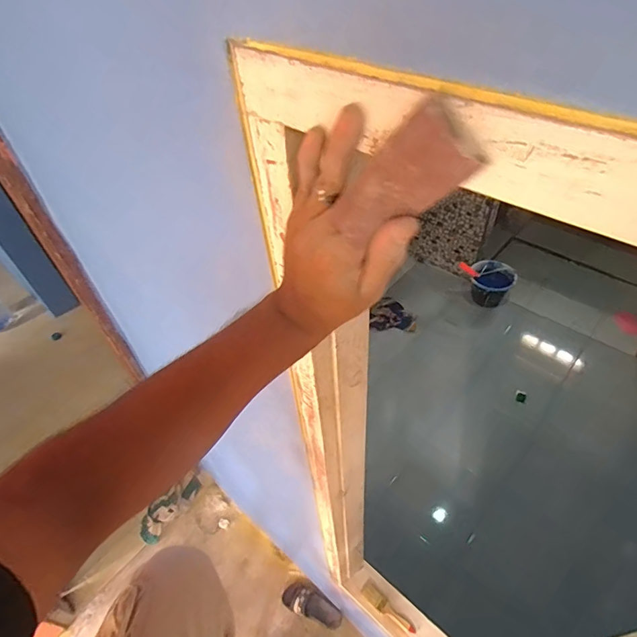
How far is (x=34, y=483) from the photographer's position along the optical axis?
0.943 feet

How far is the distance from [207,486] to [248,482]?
0.424m

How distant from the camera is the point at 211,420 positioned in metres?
0.328

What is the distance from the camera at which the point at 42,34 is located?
2.700ft

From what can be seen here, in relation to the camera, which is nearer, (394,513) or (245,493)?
(245,493)

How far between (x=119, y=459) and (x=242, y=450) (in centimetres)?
150.1

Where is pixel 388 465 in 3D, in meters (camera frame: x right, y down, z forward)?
(0.390, 0.815, 2.363)

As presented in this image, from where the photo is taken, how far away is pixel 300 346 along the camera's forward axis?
345 mm

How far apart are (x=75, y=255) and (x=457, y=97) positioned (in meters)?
1.148

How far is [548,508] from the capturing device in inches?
84.86

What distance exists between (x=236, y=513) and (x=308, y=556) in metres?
0.560

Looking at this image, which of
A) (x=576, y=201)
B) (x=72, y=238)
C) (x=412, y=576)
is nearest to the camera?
(x=576, y=201)

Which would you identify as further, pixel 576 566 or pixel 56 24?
pixel 576 566

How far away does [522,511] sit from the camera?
2.226 metres

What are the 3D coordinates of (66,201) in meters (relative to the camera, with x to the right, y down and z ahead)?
(-0.615, -0.286, 1.037)

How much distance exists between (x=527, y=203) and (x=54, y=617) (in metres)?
2.301

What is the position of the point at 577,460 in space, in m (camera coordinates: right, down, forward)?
(1.309, 0.718, 2.151)

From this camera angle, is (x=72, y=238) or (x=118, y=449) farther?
(x=72, y=238)

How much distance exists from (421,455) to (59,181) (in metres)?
2.100

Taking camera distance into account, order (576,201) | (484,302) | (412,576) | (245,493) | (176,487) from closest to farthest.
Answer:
(576,201)
(245,493)
(176,487)
(412,576)
(484,302)

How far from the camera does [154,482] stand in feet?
1.011

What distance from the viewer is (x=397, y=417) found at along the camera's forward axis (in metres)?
2.384

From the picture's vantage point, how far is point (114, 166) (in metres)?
1.083
